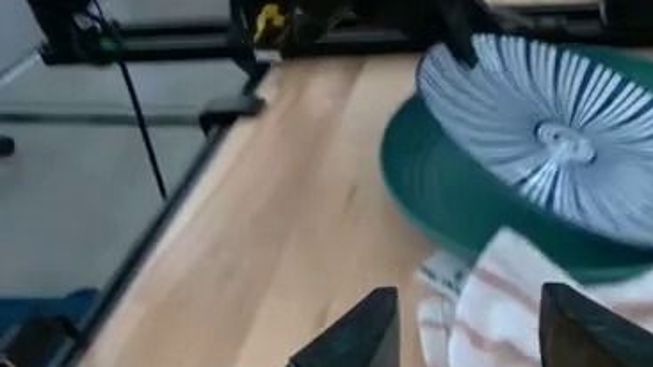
For the teal plate at [454, 200] to come late in a sideways sweep across the picture, which side should the sweep start on, left or right?

left

With columns numbered from the right edge, is the column shift that would bring the blue-edged white plate at [564, 129] to the centre positive or negative?

positive

